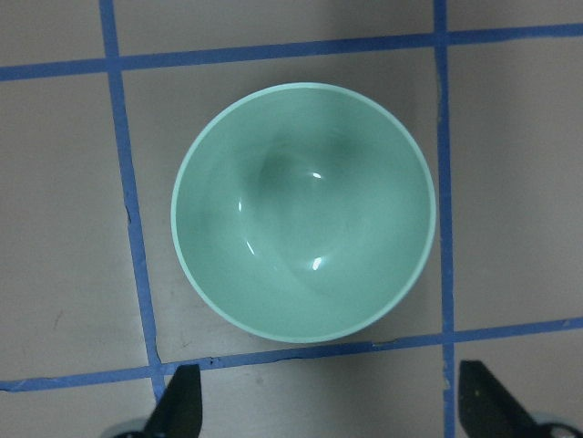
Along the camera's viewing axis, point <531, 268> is 0.347 m out.
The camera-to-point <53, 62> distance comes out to 0.300 m.
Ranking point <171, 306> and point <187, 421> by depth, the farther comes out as point <171, 306>.
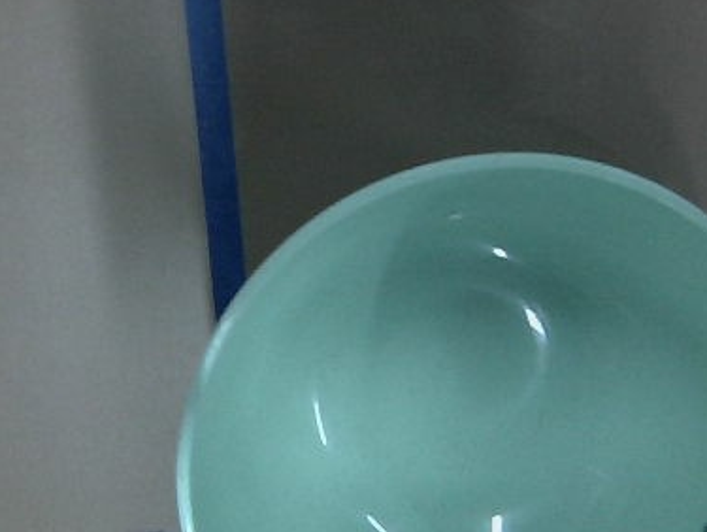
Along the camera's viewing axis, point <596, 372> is 0.247 m out.
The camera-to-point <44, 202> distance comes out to 0.241 m.
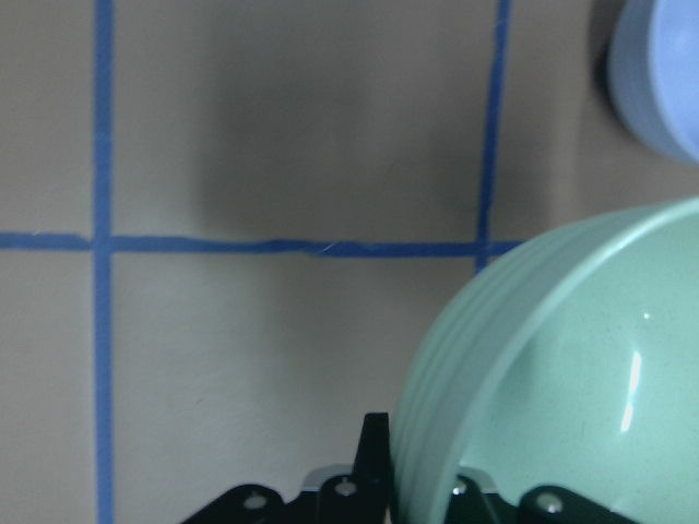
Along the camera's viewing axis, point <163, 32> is 0.284 m out.
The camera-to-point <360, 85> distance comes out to 0.315 m.
